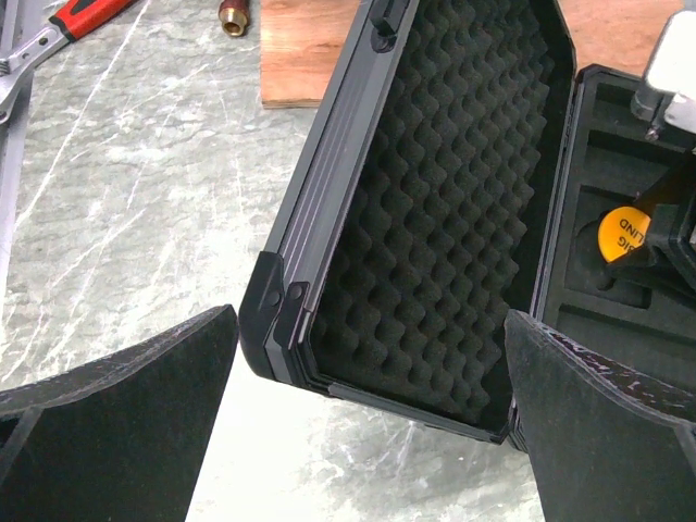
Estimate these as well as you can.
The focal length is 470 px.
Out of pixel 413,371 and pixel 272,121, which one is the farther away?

Pixel 272,121.

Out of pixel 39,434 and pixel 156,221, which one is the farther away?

Pixel 156,221.

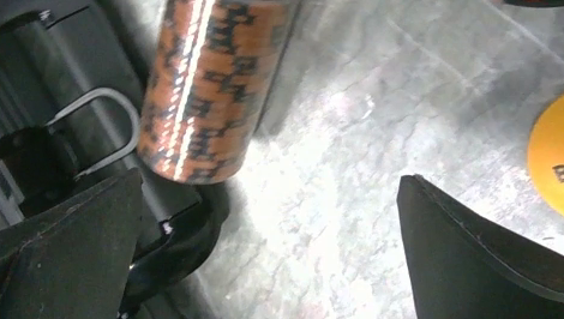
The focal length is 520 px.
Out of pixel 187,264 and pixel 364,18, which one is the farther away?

Pixel 187,264.

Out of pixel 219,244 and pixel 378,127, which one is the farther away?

Pixel 219,244.

